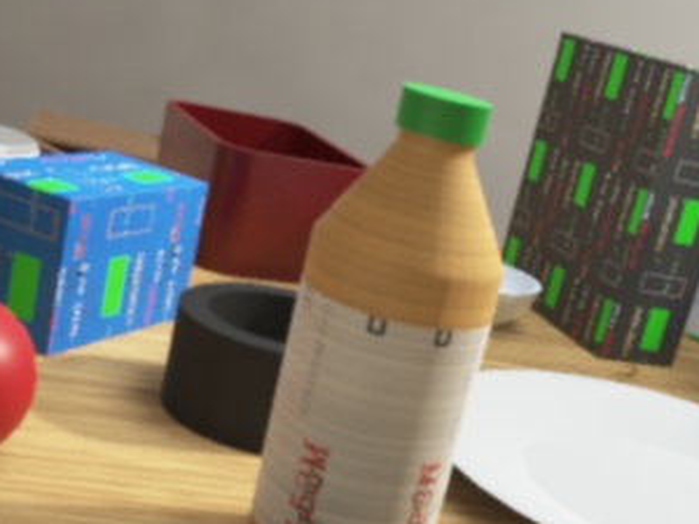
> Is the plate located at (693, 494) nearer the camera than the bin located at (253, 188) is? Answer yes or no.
yes
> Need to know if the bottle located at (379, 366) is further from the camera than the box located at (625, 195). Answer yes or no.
no
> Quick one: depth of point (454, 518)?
49.5 cm
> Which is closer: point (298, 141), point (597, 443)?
point (597, 443)
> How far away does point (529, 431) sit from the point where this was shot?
60.4 cm
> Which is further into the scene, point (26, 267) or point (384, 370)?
point (26, 267)
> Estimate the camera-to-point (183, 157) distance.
83.1 cm
